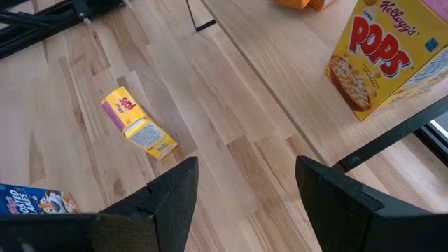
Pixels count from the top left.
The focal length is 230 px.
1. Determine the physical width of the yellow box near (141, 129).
3.8 cm.
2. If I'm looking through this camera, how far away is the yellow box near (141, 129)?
29.9 cm.
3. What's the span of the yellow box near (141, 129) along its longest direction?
13.3 cm.
